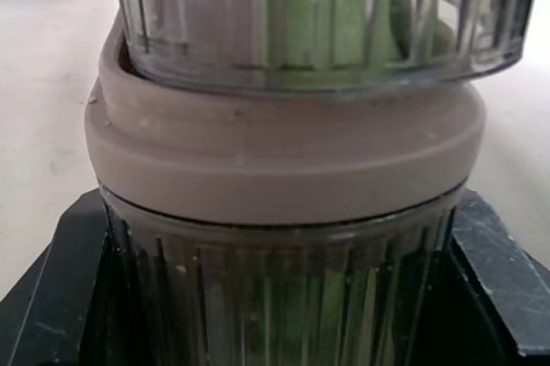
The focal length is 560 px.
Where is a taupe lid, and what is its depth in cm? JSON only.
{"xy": [213, 158], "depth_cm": 5.7}
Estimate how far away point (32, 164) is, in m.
0.179
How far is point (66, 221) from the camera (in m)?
0.076
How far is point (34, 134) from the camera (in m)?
0.192
